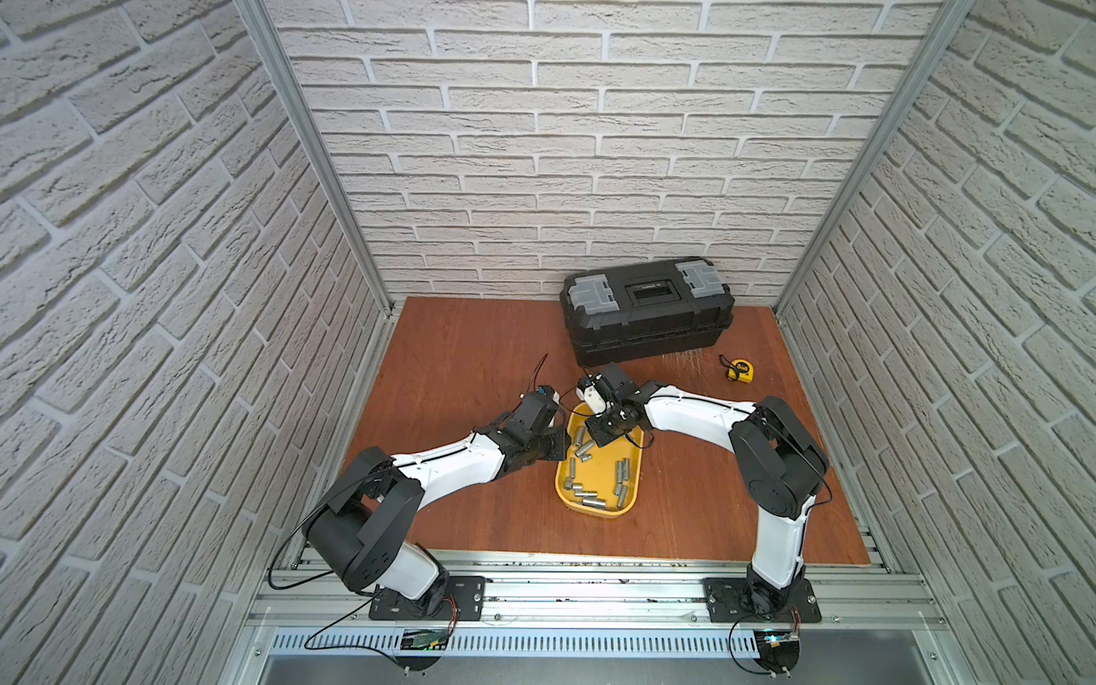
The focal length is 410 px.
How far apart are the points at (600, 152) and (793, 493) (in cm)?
76.5
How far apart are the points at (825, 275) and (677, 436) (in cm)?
58.2
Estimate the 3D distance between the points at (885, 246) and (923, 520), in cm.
54.4
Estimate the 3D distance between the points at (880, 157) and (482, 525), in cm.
114.4
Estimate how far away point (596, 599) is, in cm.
76.9
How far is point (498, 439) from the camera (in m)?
0.654
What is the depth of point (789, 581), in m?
0.641
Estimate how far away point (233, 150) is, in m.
0.680
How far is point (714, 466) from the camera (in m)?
0.923
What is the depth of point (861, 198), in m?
0.948
